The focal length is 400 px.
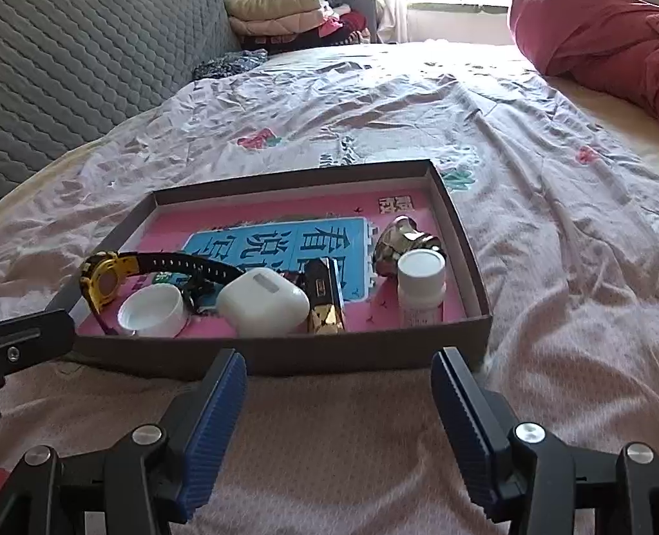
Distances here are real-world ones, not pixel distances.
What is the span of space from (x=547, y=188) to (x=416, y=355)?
25.8 centimetres

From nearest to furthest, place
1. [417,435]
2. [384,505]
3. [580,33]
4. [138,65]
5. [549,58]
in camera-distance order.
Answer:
[384,505] → [417,435] → [580,33] → [549,58] → [138,65]

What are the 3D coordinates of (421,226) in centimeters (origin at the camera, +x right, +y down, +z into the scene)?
(7.6, -3.3, 32.1)

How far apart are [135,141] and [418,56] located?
35.62 inches

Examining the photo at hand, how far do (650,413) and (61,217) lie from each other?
59.3cm

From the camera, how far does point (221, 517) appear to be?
0.153 metres

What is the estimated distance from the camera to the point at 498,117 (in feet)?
1.887

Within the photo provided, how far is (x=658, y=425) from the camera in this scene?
0.139 m

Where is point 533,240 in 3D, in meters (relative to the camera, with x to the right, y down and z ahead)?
(0.168, -0.021, 0.294)

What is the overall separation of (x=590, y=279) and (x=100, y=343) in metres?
0.342

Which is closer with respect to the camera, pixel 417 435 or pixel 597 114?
pixel 417 435

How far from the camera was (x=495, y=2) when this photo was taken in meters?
2.585

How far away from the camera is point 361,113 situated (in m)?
0.612

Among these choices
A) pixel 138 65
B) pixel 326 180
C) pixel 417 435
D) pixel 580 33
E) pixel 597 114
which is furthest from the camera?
pixel 138 65

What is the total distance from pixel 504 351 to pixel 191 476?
17.3 cm

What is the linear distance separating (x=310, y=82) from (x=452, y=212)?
28.05 inches

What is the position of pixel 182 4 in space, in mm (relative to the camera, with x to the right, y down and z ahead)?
(-598, -1043, 1245)

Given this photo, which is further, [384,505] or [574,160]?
[574,160]

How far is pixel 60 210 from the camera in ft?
1.602

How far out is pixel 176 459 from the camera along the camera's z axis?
0.071m

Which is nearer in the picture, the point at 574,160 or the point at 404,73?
the point at 574,160

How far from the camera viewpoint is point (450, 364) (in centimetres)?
10.3

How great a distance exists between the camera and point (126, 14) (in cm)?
94.3
